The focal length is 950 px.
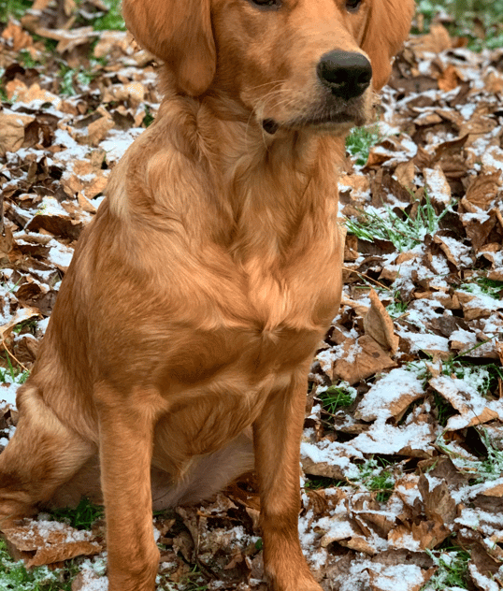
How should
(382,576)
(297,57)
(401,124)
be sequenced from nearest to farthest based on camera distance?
(297,57) → (382,576) → (401,124)

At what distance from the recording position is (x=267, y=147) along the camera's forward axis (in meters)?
2.55

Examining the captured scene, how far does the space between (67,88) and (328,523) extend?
12.0 ft

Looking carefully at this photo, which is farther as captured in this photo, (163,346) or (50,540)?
(50,540)

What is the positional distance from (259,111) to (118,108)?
10.3 ft

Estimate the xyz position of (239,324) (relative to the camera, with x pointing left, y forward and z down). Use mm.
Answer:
(30, 2472, 77)

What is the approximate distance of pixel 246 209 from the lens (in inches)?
100

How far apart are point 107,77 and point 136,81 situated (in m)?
0.19

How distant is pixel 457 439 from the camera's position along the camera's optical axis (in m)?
3.33

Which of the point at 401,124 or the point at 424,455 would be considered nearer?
the point at 424,455

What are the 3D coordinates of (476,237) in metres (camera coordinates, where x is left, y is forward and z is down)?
(-1.00, 4.22, -0.26)

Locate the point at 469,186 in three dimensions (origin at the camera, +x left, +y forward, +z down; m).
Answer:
(-1.05, 4.54, -0.52)

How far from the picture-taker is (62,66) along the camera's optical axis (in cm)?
620

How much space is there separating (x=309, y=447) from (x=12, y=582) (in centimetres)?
113

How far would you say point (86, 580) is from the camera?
2839 mm

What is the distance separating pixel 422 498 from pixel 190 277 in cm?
119

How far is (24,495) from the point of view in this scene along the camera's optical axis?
9.90 ft

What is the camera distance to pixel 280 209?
2.59 m

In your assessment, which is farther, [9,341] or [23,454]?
[9,341]

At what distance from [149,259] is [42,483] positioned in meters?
0.93

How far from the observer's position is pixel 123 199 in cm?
262

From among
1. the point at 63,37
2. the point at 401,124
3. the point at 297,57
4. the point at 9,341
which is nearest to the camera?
the point at 297,57

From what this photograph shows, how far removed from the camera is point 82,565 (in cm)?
291
